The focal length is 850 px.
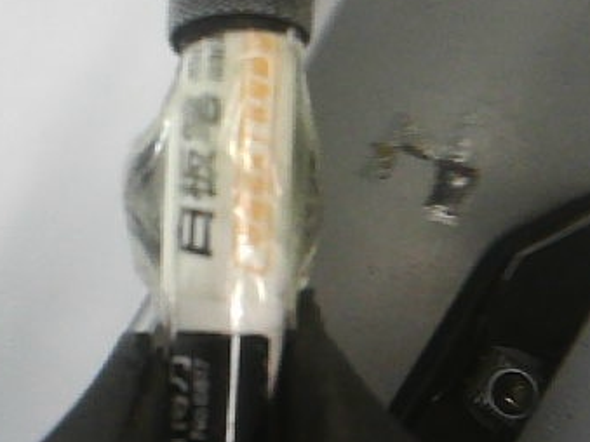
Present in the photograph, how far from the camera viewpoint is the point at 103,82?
0.324m

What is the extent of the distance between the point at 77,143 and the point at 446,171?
0.772 meters

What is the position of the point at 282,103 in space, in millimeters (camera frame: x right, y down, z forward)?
(-2, -16, 117)

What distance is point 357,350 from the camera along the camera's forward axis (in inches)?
40.83

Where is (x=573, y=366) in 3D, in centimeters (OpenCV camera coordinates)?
(26.1, 13.6, 83.5)

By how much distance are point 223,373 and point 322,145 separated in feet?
3.114

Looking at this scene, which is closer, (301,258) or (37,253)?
(301,258)

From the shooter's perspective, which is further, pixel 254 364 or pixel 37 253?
pixel 37 253

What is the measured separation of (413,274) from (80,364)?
27.54 inches

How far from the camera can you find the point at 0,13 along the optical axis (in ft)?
0.905

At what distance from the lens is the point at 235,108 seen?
114 millimetres

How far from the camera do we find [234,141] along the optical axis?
113mm

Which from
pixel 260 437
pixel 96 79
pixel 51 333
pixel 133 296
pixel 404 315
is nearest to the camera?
pixel 260 437

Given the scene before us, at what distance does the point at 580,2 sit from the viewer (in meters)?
1.065

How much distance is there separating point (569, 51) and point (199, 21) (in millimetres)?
1019

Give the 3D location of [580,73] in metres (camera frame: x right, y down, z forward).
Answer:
(0.342, -0.178, 1.059)

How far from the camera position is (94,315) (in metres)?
0.378

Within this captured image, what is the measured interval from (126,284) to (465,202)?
28.38 inches

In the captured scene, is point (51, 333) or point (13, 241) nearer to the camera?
point (13, 241)

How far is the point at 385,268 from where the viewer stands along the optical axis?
1.043 meters

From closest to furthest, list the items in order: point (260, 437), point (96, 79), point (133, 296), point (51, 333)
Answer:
point (260, 437) → point (96, 79) → point (51, 333) → point (133, 296)

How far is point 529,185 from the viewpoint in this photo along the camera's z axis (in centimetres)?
105.0

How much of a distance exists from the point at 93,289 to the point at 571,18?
33.78 inches
